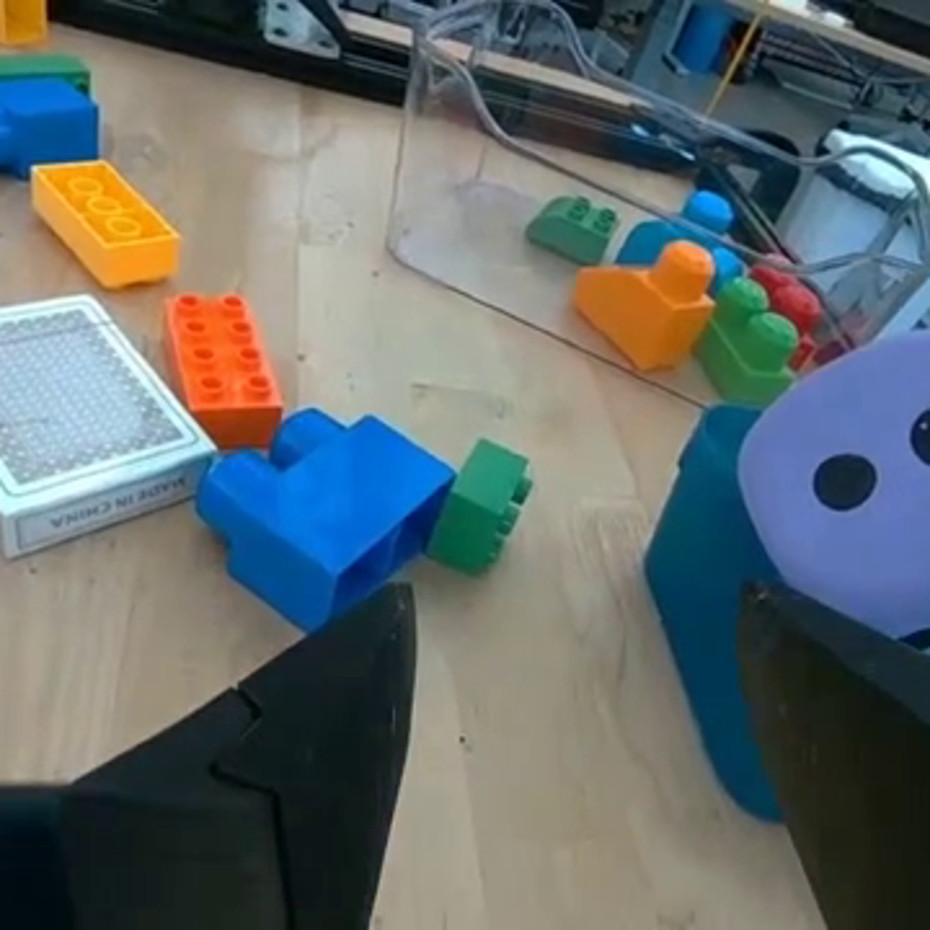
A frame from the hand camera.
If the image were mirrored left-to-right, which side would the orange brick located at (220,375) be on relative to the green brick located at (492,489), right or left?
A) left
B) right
B
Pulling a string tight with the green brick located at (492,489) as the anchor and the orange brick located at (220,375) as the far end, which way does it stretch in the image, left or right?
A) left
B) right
A
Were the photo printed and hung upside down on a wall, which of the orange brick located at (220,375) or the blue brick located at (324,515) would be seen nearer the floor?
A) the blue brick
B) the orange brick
B
